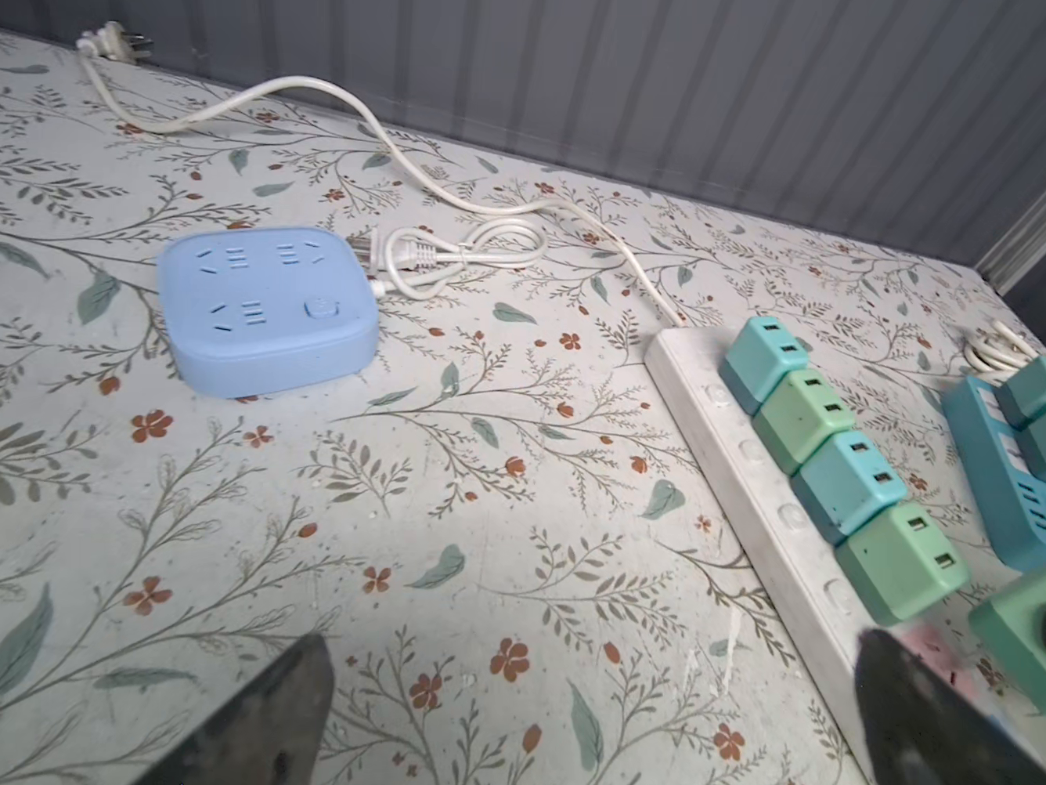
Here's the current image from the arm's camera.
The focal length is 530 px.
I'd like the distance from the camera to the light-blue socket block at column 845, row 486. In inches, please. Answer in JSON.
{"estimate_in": 10.9}
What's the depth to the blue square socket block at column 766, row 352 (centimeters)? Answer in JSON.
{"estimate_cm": 31.9}
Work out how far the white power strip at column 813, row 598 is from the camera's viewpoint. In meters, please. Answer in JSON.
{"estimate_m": 0.267}
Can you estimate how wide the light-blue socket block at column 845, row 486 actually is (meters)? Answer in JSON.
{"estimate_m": 0.049}
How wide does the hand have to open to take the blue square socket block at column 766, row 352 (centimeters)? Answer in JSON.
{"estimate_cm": 5.0}
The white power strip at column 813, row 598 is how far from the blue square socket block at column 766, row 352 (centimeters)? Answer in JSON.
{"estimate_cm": 12.8}
